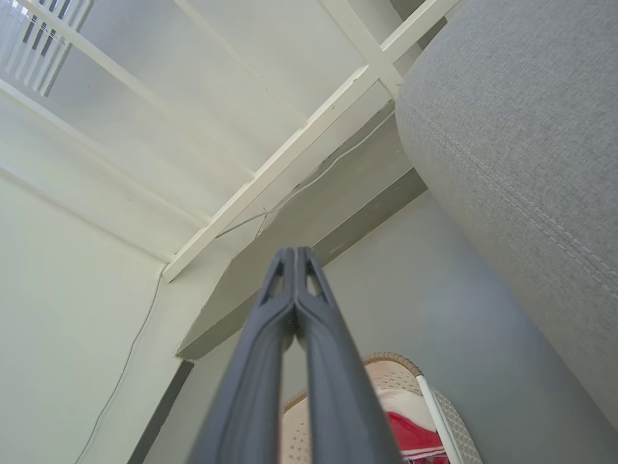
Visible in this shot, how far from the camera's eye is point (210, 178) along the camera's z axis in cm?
105.0

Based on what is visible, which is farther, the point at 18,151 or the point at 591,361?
the point at 18,151

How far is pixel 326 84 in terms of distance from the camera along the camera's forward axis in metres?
0.929

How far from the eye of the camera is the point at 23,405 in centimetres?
75.2

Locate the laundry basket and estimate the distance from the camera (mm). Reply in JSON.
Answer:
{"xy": [444, 412], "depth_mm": 341}

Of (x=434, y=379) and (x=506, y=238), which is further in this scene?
(x=434, y=379)

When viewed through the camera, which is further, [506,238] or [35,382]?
[35,382]

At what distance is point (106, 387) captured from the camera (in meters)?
0.883

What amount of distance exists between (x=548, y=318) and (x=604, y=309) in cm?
6.4

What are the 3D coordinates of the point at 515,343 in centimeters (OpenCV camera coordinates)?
(28.1, 15.3, 44.5)

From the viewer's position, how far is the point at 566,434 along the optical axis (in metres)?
0.358

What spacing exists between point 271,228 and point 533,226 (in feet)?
2.862

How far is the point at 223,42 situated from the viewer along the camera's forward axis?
625 mm

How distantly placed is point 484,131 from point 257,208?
891 mm

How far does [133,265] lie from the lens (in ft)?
3.039

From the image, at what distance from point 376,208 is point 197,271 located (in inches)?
25.47

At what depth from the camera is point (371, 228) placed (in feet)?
2.559

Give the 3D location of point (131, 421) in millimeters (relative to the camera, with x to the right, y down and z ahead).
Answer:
(-557, 597, 929)
